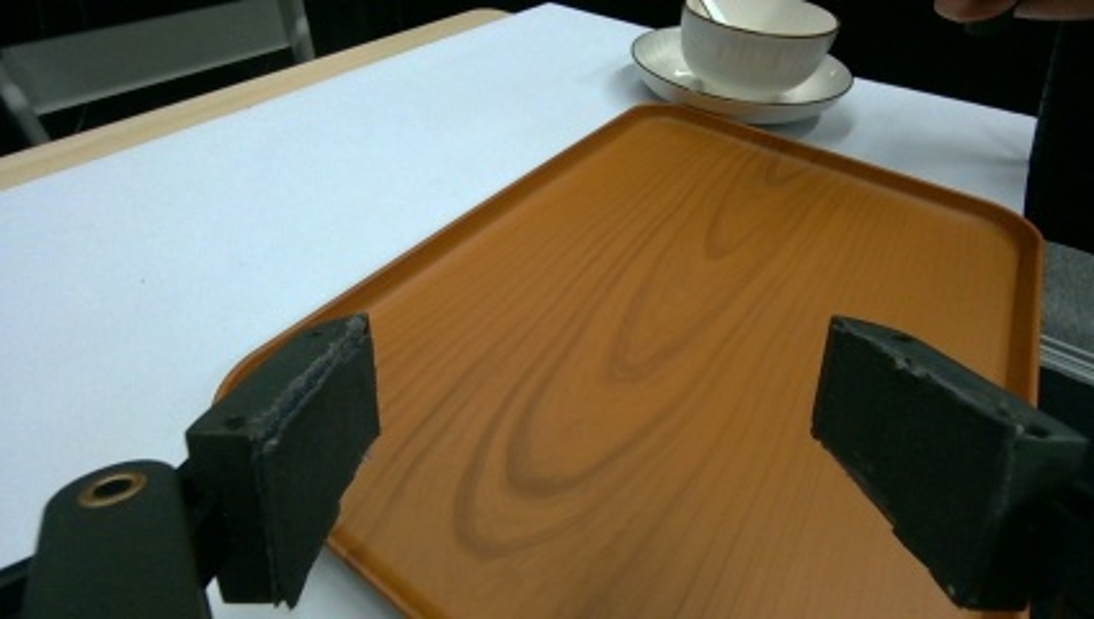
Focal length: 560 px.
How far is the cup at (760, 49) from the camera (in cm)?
40.4
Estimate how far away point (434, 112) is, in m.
0.428
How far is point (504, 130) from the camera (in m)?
0.409
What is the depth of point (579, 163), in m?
0.369
